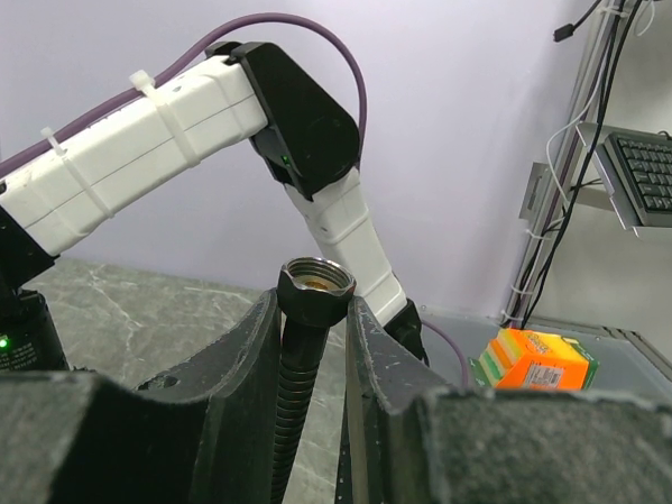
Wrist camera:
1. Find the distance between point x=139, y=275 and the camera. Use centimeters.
81.5 cm
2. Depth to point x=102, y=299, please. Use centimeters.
72.0 cm
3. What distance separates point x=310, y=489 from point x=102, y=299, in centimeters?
48.3 cm
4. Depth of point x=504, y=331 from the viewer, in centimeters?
67.3 cm
